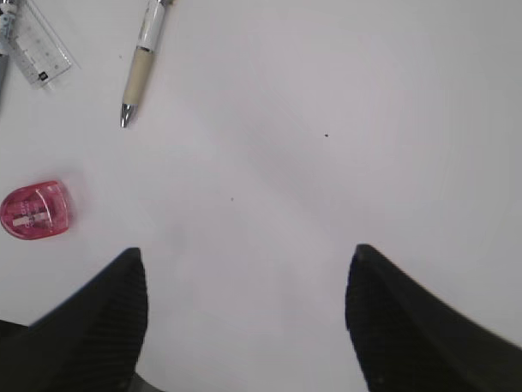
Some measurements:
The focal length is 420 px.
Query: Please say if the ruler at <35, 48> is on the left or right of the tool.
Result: left
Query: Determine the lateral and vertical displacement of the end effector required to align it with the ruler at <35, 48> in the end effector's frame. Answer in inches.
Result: left: 5.4, up: 1.2
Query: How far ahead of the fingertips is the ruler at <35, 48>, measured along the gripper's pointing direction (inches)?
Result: 7.8
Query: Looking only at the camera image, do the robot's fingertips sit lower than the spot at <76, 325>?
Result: no
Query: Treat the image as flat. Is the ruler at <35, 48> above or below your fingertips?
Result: above
